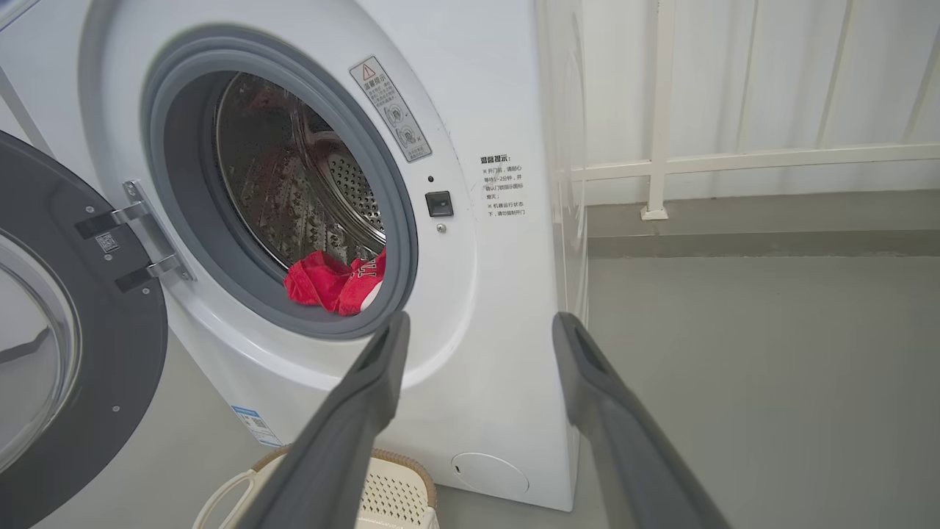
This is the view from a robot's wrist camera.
If the washing machine @ (x=239, y=134) were pushed a little toward the left edge of the frame, would it get farther from the centre?
yes
Which side of the image centre has room free of the washing machine @ (x=239, y=134), left or right?
right
